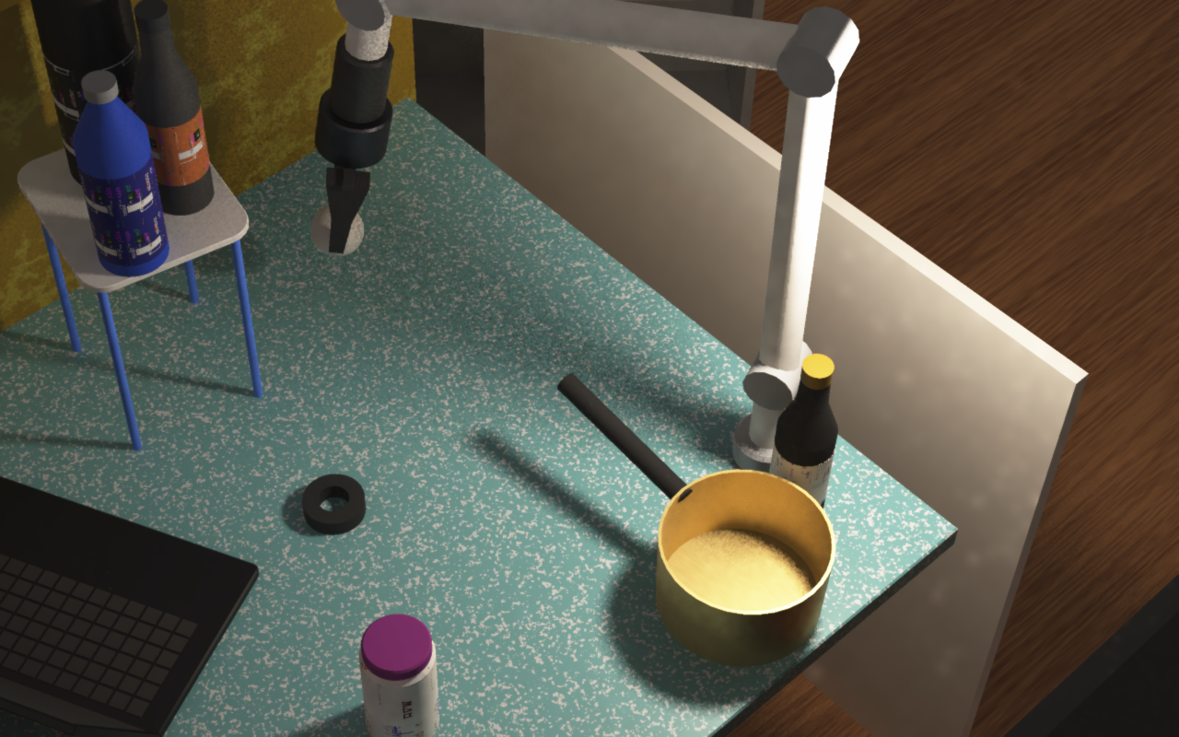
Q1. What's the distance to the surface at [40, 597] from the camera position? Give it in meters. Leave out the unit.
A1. 1.97

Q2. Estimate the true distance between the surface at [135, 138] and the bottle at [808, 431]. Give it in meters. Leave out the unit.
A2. 0.68

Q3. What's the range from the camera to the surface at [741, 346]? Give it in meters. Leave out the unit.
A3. 2.47

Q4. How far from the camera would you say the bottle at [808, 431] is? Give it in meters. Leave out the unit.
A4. 1.94

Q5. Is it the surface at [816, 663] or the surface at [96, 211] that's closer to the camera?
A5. surface at [96, 211]

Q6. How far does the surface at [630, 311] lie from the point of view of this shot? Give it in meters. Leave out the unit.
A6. 2.25

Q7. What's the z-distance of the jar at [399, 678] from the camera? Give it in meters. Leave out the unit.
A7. 1.79

